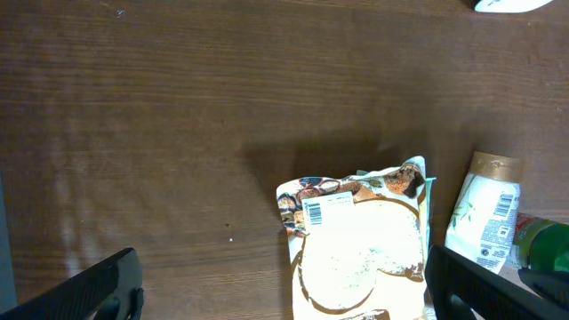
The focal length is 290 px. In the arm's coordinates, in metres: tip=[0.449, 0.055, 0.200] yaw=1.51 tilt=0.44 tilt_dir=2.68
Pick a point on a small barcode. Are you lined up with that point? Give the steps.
Small barcode: pixel (502, 207)
Spot straight below the gripper: (246, 183)
Offset right in the image ~ 0.274 m
Offset up in the image ~ -0.024 m
Image right, in the arm's axes = (cos(yaw), sin(yaw)) = (cos(1.51), sin(1.51)) = (0.061, 0.998)
Image up, in the arm's axes = (-sin(yaw), cos(yaw)) = (-0.998, 0.061)
Move = offset right * image right + offset up * image up = 0.274 * (0.061, 0.998) + (-0.024) * (-0.998, 0.061) = (0.041, 0.272) m
New position = tip + move = (0.449, 0.055) + (0.041, 0.272) = (0.490, 0.327) m
Length of the move = sqrt(0.041**2 + 0.272**2) = 0.275 m
Lined up (within 0.02 m)? 0.275 >= 0.02, so no
